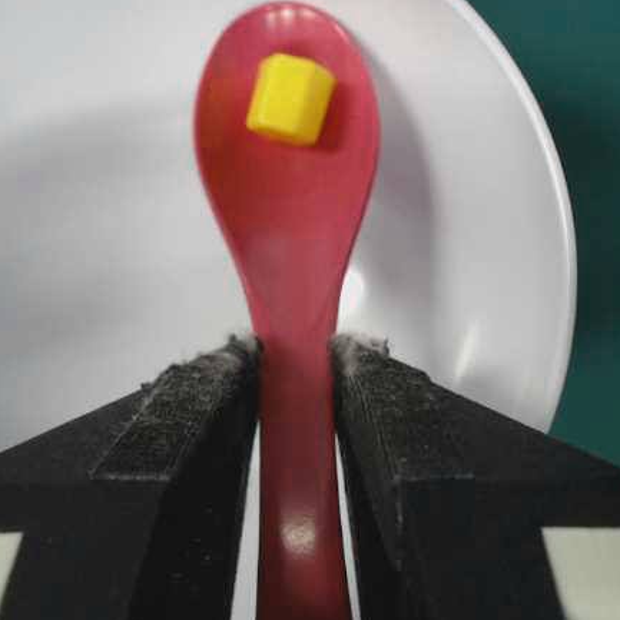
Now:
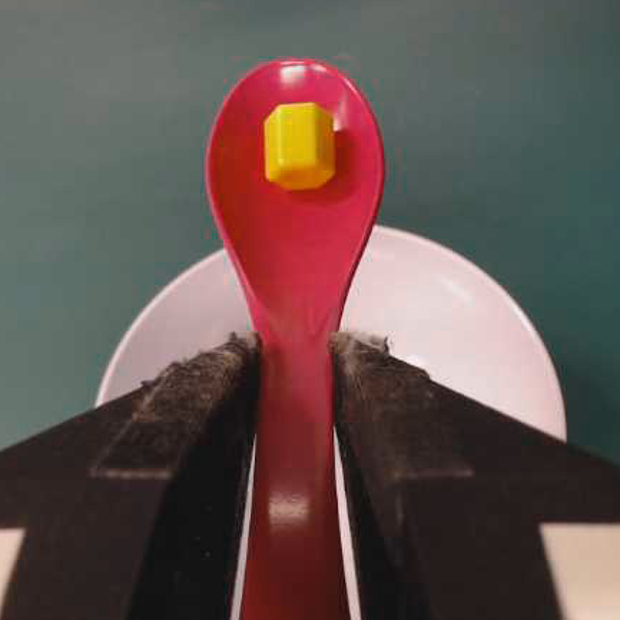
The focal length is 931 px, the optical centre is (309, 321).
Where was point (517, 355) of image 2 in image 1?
[495, 148]
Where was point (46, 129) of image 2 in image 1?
out of view
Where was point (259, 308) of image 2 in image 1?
moved
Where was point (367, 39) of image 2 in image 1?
out of view
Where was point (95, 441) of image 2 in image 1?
on the gripper
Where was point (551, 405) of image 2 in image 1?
[547, 254]
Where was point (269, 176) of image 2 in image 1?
moved
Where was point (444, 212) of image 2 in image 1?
out of view
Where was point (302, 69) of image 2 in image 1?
moved
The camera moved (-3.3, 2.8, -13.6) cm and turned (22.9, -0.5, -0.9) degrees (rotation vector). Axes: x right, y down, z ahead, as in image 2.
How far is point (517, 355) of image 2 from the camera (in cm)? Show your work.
Same point in image 1: (495, 148)
Lens distortion: small
Corrected for the turn = (495, 148) rotated by (-22.9, 0.5, 0.9) degrees = (505, 528)
Disparity in y = 528 - 355 = 173 px
Pixels from centre = 528 - 321 = 207 px
Depth = (focal length * move down - pixels from centre * move ahead) / disparity = (931 * 2.8 - 207 * (-13.6)) / 173 = (2606.8 - (-2815.2)) / 173 = 5422 / 173 = 31.3 cm
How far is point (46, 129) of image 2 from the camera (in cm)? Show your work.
Same point in image 1: out of view, so can't triangulate
Depth ≈ 45.6 cm
